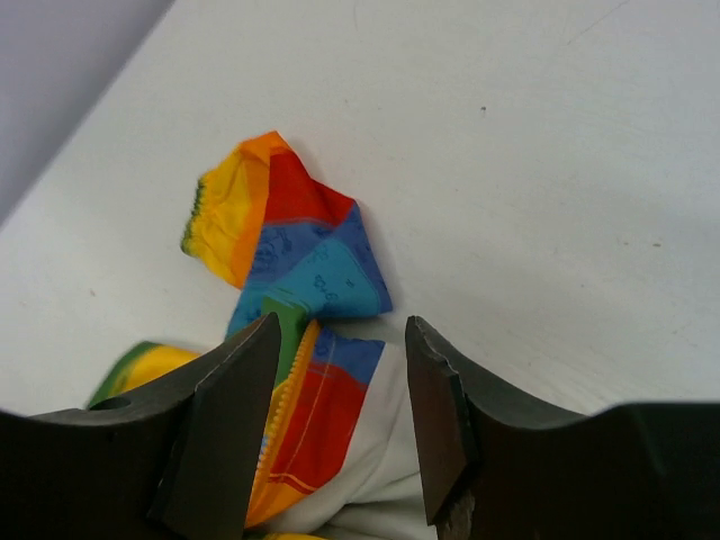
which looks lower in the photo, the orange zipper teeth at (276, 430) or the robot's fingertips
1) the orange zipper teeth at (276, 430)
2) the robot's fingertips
1
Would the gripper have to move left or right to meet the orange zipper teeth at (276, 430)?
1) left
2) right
1
